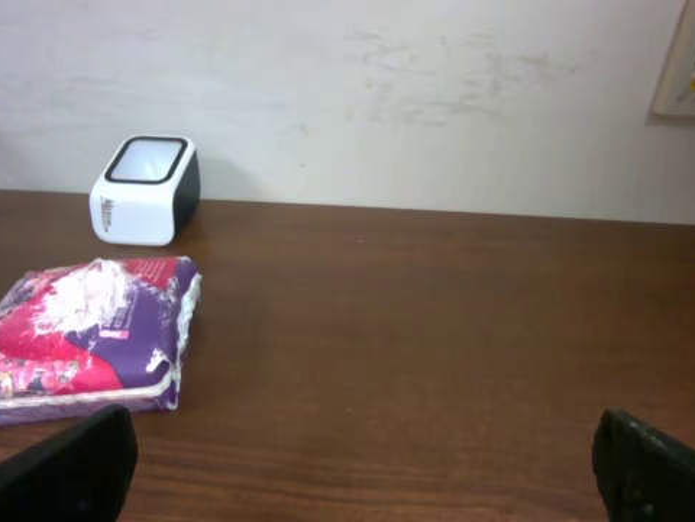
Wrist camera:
From the camera, how far is the point at x=222, y=303? Report lengths in millimetres. A rough figure will do. Just the number.
429
In this picture, how far from the camera is the point at x=86, y=58? Report lengths in millimetres. A rough figure will do. Just the number.
568
How far is the point at x=165, y=279 from where the picture was taken? Report lengths in millimetres. A rough figure will do. Just the number.
346
the camera and the point at x=482, y=60 less than 200 millimeters apart? Write 1 for yes and 0 for no.
0
Based on this photo, what's the distance between the point at x=165, y=279 and the point at x=222, y=303? Report lengths in millimetres. A rough figure will do. Just the number.
90
I'd like the distance from the camera to the point at x=618, y=284. Report lengths in millimetres. A rough figure will do. Just the number.
477
